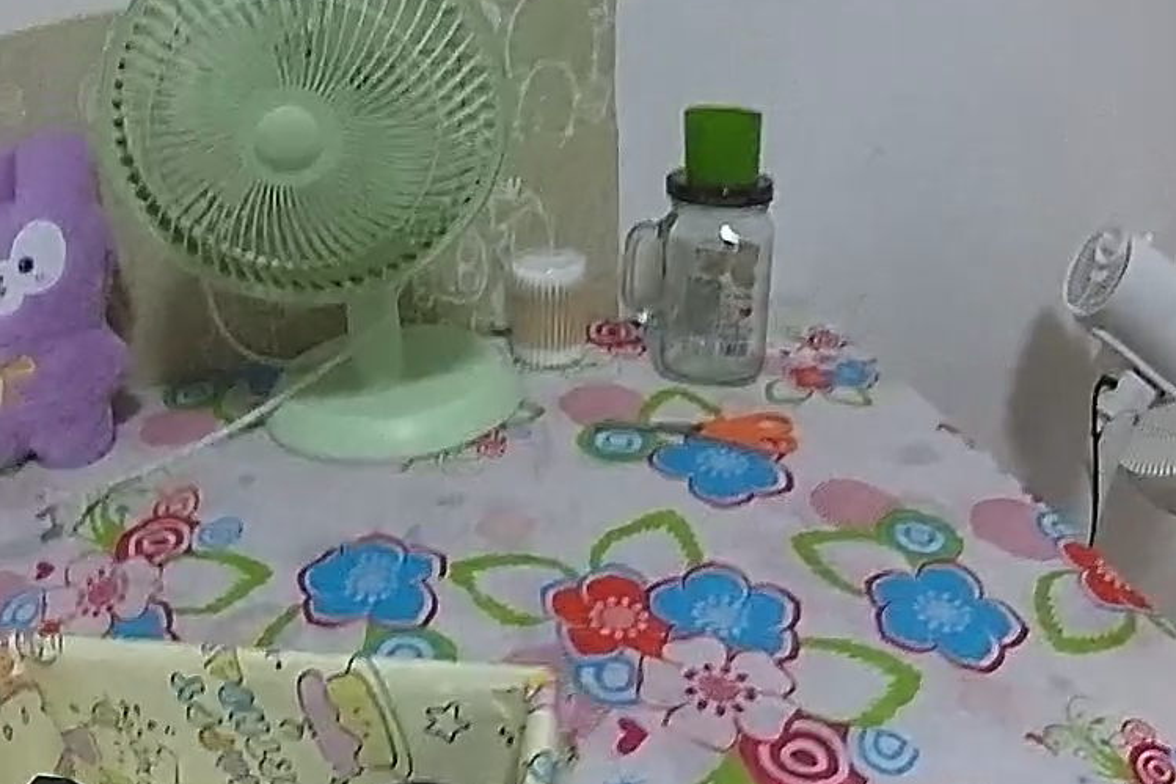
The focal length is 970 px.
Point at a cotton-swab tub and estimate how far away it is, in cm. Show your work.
Pixel: (547, 310)
Endpoints: (546, 248), (550, 366)
Size in the image = √((550 - 546)² + (366 - 248)²) = 118 px
True size ≈ 8.5 cm
Distance from the camera = focal length × true size / size in the image = 970 × 8.5 / 118 = 69.9 cm
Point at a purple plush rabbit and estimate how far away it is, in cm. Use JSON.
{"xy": [29, 326], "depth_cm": 56.5}
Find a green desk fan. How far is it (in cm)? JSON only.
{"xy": [319, 200], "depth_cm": 46.4}
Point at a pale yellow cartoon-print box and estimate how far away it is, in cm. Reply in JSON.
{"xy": [241, 718], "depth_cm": 30.5}
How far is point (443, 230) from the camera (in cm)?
50.4
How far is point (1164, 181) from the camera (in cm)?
79.9
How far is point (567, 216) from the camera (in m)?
0.719
